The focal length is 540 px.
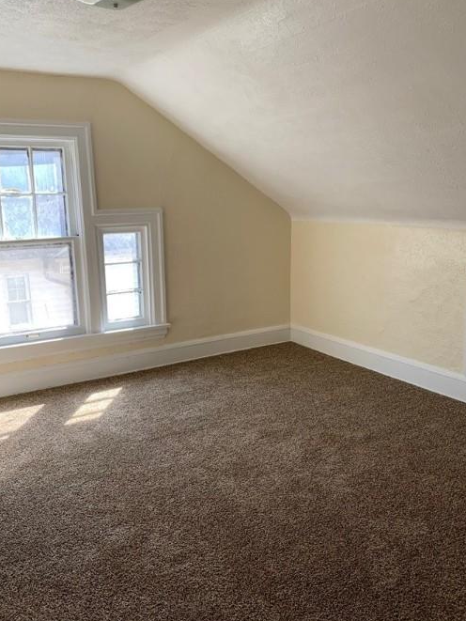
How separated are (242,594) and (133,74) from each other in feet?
11.0

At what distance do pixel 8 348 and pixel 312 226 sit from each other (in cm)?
275

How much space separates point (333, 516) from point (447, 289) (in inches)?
77.3

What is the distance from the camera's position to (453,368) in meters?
3.79

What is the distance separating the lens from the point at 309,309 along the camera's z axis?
5.05 metres

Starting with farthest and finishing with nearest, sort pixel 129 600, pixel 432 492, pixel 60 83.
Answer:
pixel 60 83
pixel 432 492
pixel 129 600

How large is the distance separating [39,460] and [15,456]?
167mm

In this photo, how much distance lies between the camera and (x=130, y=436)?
3.29 meters

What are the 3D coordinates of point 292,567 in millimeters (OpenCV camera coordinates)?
(235, 1015, 2153)

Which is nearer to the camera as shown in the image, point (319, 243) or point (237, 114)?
point (237, 114)

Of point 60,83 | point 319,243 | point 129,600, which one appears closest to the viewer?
point 129,600

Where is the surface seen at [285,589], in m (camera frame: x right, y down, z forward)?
(0.19, 1.04, 2.04)

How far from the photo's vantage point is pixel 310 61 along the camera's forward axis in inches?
108

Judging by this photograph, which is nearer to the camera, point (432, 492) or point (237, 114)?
point (432, 492)

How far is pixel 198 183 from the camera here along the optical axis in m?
4.53

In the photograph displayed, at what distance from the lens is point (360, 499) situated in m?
2.61

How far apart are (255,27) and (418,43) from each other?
0.82m

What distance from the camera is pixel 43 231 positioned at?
3.97m

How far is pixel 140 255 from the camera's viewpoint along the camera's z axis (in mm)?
4402

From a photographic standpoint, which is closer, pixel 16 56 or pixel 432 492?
pixel 432 492

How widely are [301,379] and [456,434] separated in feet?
4.17

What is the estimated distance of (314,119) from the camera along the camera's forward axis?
3.25 meters

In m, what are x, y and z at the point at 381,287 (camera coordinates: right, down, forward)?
(1.16, -0.18, 4.26)
